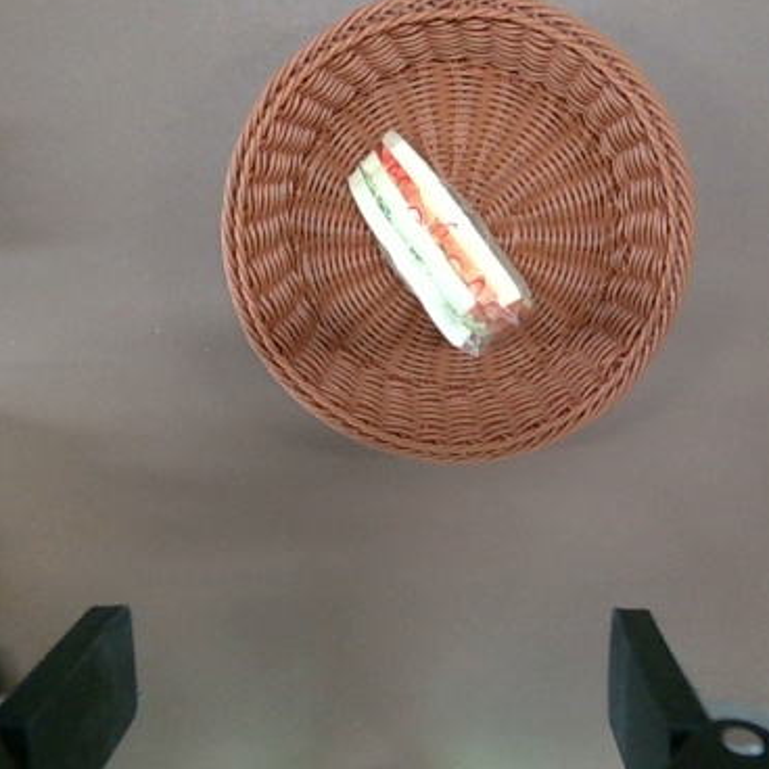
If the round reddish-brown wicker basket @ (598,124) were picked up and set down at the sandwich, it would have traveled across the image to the left.
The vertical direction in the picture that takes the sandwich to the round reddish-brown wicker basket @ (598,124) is up.
